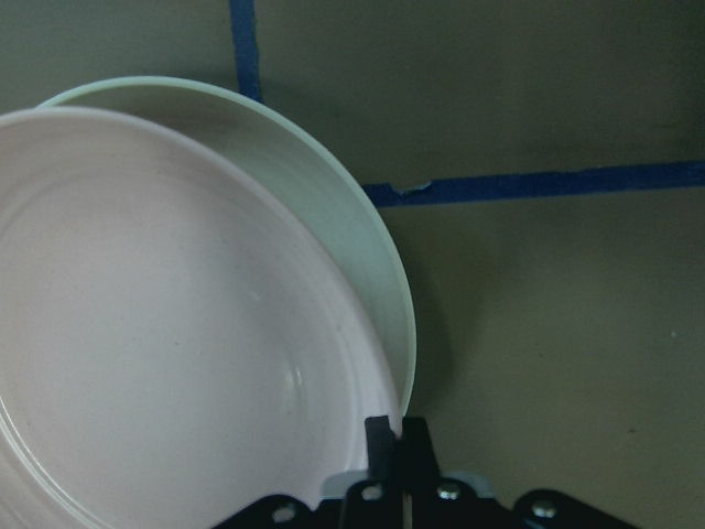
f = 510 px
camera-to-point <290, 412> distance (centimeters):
19.5
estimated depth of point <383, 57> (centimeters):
19.4
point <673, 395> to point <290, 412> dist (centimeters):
15.9
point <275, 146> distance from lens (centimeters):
18.2
